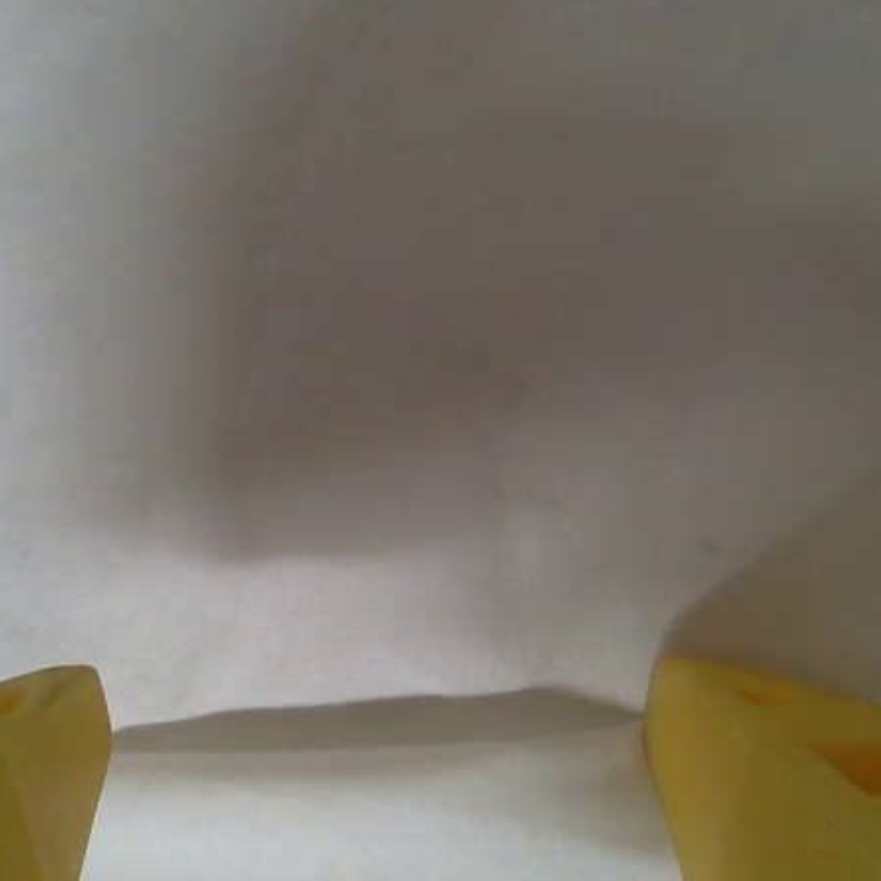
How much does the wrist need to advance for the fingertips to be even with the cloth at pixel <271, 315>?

2.6 centimeters

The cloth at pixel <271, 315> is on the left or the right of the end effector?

left

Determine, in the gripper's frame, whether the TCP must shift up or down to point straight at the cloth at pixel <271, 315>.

up

